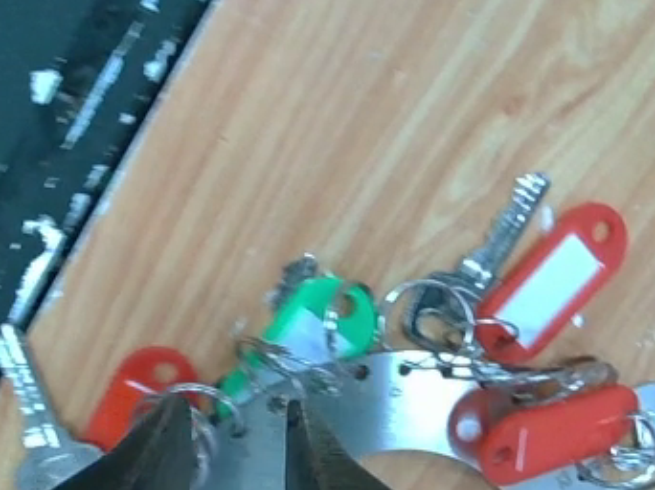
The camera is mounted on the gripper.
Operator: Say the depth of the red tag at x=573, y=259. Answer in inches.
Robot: The red tag at x=573, y=259 sits about 7.6 inches away.
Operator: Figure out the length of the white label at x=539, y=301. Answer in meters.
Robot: around 0.028 meters
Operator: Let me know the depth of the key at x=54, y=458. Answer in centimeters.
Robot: The depth is 18.6 centimeters.
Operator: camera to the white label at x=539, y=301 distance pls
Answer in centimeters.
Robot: The white label at x=539, y=301 sits about 19.4 centimeters away.
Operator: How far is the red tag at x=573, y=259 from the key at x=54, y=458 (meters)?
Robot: Looks like 0.142 meters.
